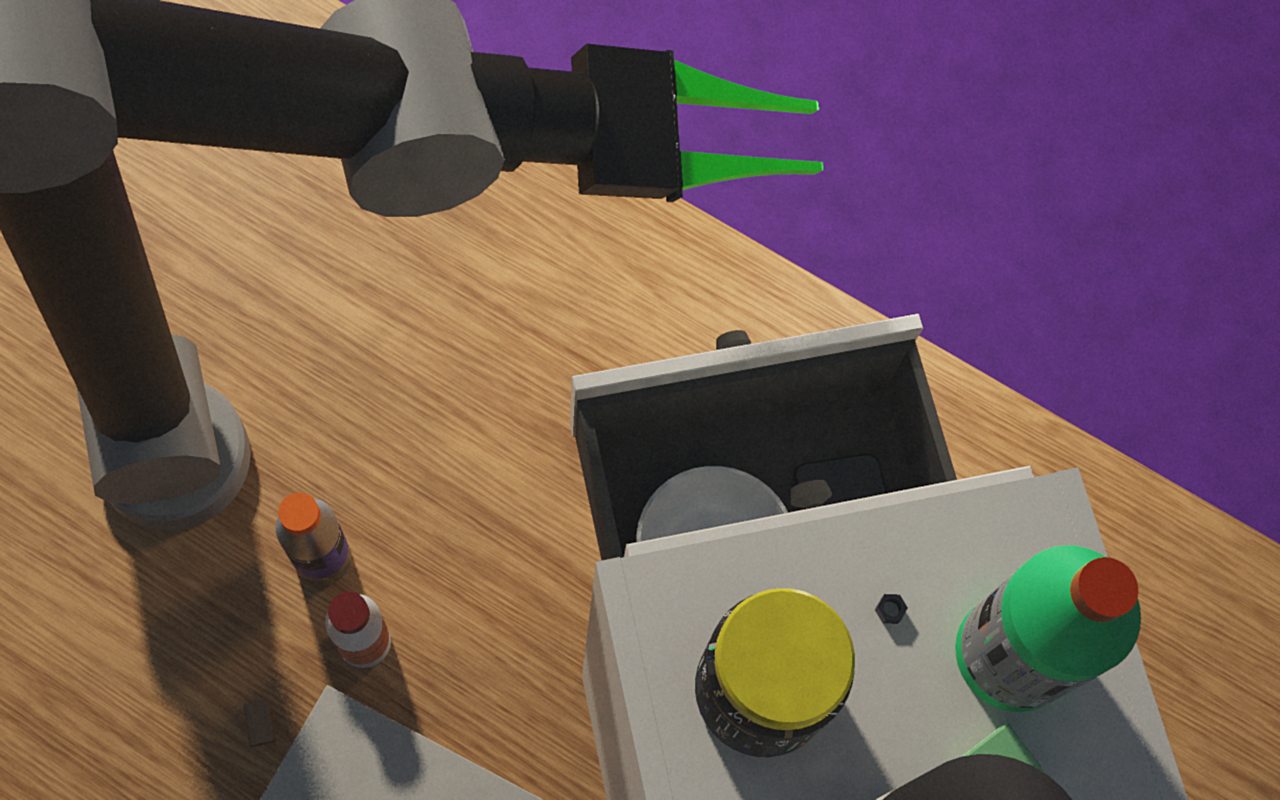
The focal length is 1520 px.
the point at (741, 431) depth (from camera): 119.4 cm
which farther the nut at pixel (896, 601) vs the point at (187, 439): the point at (187, 439)
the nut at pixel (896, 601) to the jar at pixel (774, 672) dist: 14.3 cm
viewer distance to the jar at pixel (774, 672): 79.1 cm
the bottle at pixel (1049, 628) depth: 77.7 cm
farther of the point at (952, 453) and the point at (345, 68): the point at (952, 453)
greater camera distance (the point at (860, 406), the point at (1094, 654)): the point at (860, 406)
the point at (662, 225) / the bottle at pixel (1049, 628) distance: 71.4 cm
